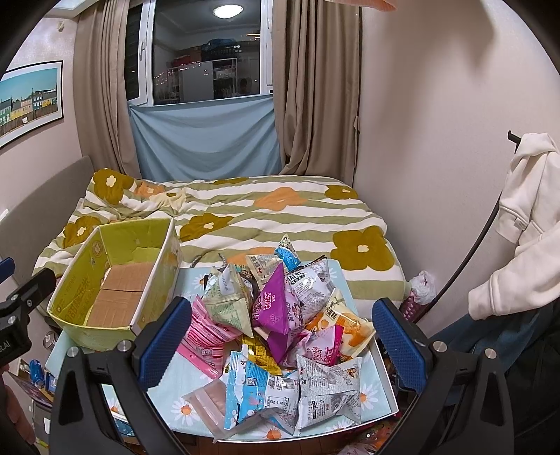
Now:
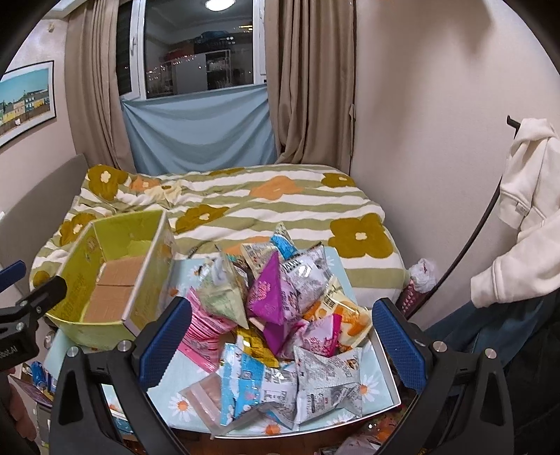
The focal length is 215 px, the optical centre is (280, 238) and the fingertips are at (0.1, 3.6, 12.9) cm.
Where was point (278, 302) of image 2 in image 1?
[283, 312]
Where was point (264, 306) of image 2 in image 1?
[269, 316]
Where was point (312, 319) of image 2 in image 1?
[314, 330]
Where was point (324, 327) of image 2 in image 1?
[326, 337]
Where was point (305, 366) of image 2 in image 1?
[307, 374]
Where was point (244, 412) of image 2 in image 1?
[247, 417]
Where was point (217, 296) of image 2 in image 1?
[224, 305]
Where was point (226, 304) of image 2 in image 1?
[232, 313]
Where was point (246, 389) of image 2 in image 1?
[250, 395]
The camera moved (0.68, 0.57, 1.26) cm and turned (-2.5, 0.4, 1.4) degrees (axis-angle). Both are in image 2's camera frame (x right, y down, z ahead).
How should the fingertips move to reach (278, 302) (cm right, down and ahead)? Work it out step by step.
Same point in image 1: (283, 312)
Lens distortion: small
Without the rotation = (283, 312) rotated by (2.5, -0.4, -1.4) degrees = (283, 302)
Disparity in x = 283 - 278 = 5 px, too small to triangulate
Depth by eye: about 27.7 cm
Right of the camera: about -0.2 cm
Down from the camera: about 8.4 cm
From the fingertips = (right, down, depth) - fingertips = (-0.2, 8.4, 27.7) - (0.1, 3.6, 12.9) = (-0.3, 4.8, 14.8) cm
Between the fingers? no
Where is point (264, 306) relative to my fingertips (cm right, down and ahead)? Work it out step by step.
Same point in image 1: (269, 316)
Lens distortion: small
Without the rotation = (269, 316) rotated by (2.5, -0.4, -1.4) degrees = (269, 306)
Disparity in x = 269 - 264 = 5 px, too small to triangulate
Depth by eye: about 28.2 cm
Right of the camera: about -2.2 cm
Down from the camera: about 9.2 cm
From the fingertips = (right, down, depth) - fingertips = (-2.2, 9.2, 28.2) - (0.1, 3.6, 12.9) = (-2.3, 5.6, 15.3) cm
Between the fingers? no
